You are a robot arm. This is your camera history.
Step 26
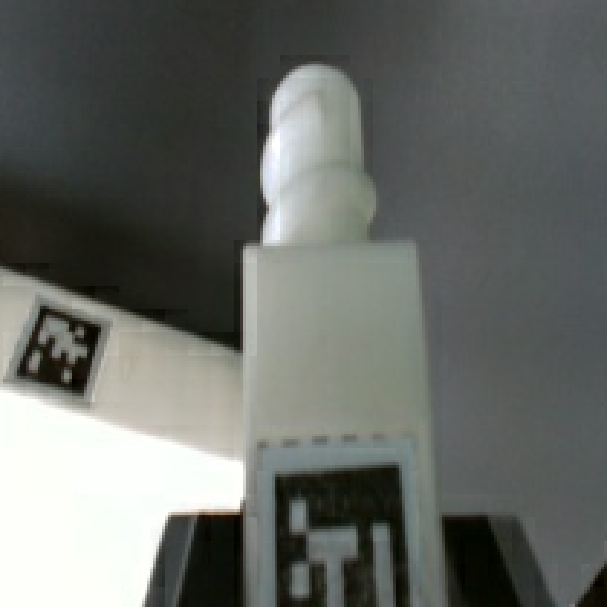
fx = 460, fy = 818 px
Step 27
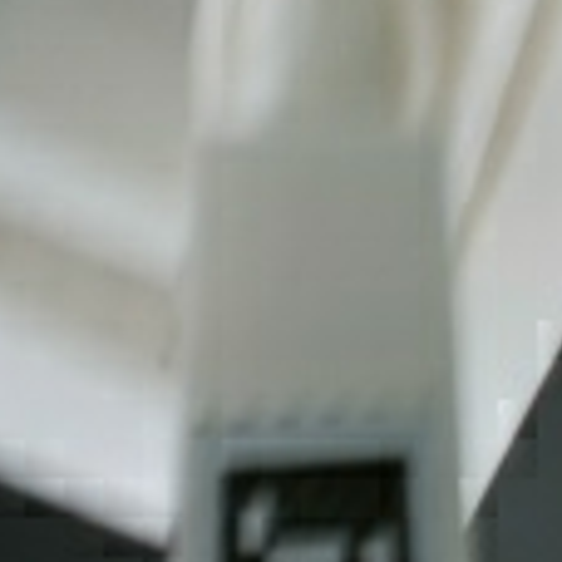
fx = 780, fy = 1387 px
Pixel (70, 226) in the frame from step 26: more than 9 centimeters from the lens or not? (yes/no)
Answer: Yes.
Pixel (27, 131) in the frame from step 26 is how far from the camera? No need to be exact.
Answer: Approx. 14 centimeters.
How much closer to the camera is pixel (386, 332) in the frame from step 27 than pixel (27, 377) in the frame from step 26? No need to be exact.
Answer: 6 centimeters.
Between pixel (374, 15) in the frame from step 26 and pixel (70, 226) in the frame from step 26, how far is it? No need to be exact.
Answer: Approx. 11 centimeters.
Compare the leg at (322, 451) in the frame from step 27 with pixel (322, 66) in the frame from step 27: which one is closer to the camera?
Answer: The leg at (322, 451) in the frame from step 27.
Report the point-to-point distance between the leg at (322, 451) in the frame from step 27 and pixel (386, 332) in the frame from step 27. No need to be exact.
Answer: Approx. 1 centimeter.
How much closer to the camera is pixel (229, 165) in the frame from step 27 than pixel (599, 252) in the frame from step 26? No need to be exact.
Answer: 8 centimeters.
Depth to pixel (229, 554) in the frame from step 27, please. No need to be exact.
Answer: Approx. 7 centimeters.
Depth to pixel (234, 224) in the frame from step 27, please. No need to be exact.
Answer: Approx. 8 centimeters.
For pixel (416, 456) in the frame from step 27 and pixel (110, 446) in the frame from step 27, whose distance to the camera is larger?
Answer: Pixel (110, 446) in the frame from step 27.
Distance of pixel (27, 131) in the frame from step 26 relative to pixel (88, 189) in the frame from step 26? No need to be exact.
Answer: Approx. 2 centimeters.
